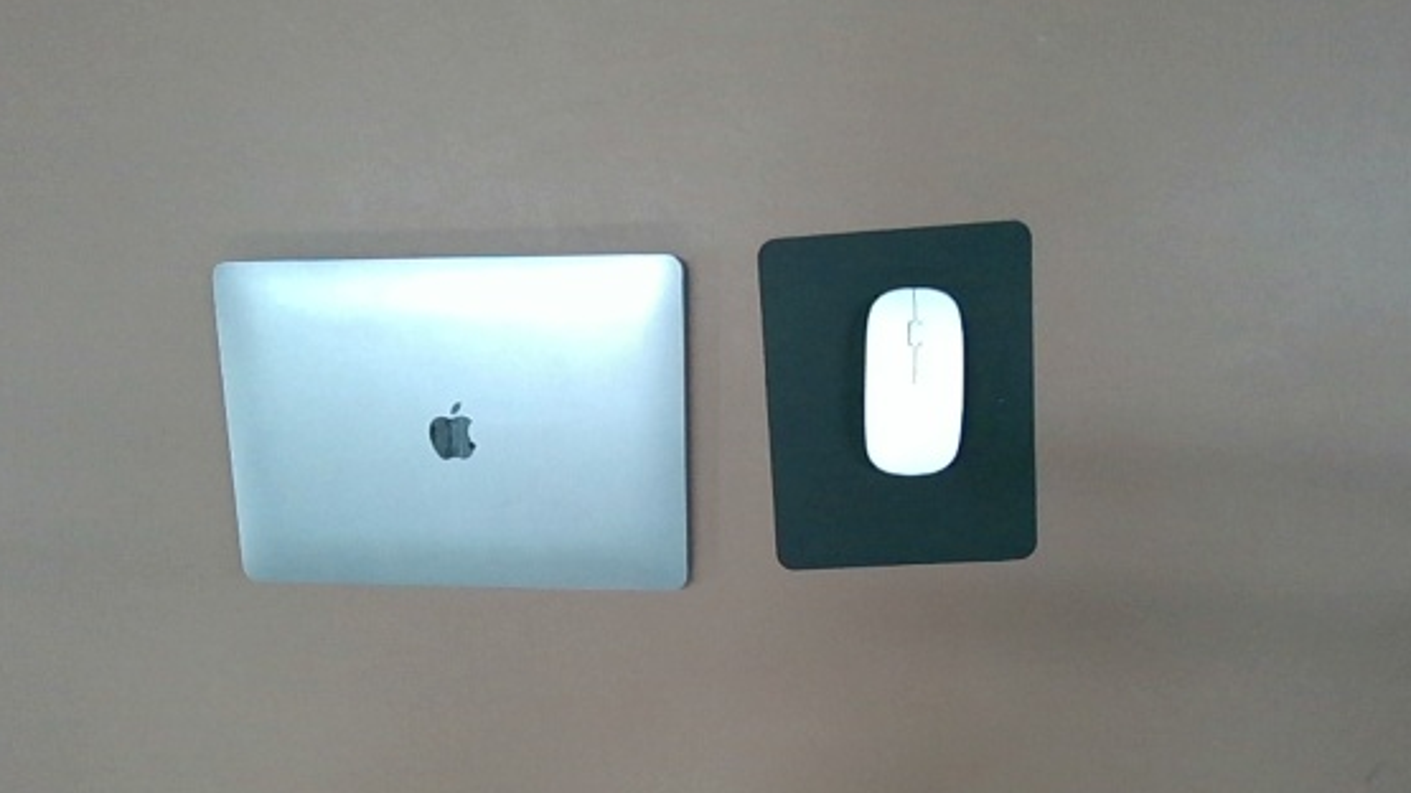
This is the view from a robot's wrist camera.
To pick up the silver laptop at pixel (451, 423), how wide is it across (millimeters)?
Around 210 mm

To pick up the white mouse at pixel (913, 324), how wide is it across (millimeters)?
Around 58 mm

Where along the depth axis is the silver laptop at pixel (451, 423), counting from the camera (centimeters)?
Around 63 cm

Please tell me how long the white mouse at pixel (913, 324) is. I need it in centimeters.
Around 11 cm

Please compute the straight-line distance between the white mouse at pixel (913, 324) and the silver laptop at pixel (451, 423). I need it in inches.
Around 12 in

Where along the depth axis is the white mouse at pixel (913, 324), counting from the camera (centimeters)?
Around 59 cm

